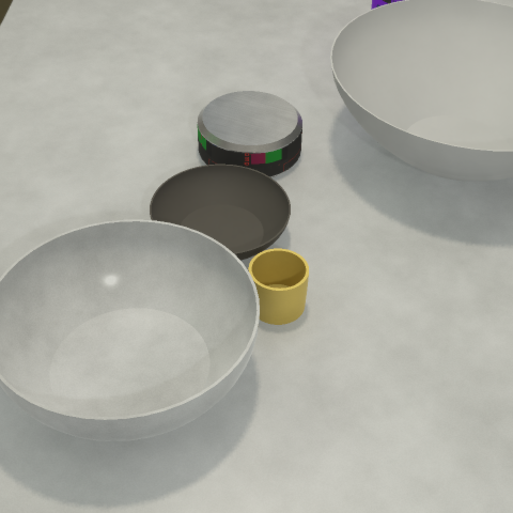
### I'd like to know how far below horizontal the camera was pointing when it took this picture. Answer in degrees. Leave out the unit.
43

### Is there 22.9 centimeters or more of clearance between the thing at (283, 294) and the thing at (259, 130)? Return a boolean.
False

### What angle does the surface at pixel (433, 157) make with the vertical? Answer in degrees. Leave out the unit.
28

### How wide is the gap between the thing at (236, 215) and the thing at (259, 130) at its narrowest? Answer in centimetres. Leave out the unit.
1.4

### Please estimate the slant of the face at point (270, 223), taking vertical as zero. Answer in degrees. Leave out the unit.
48

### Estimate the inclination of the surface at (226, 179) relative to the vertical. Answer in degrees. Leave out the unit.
34

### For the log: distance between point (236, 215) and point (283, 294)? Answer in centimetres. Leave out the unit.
11.7

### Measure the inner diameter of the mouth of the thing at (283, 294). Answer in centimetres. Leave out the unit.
3.6

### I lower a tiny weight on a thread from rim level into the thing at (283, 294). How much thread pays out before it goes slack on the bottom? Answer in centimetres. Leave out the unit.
3.1

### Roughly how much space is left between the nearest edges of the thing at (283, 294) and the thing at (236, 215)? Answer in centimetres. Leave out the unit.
1.0

